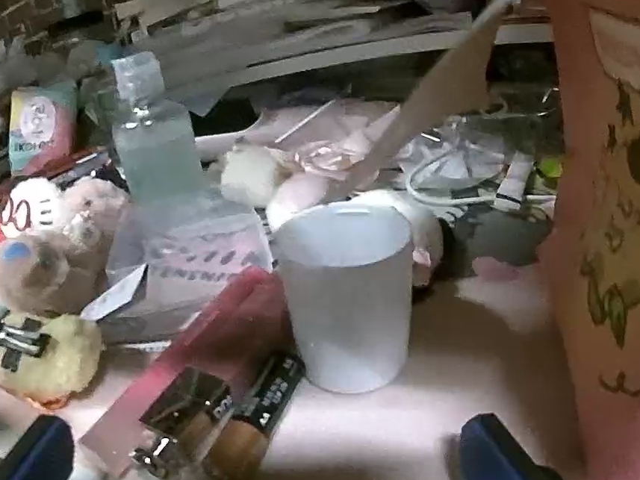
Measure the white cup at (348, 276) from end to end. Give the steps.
Real size ≈ 6.2 cm
Edges: (336, 204), (367, 391)
Apparent size = √((367 - 336)² + (391 - 204)²) = 190 px
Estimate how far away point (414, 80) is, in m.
0.37
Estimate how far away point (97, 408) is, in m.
0.16
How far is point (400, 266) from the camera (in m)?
0.13
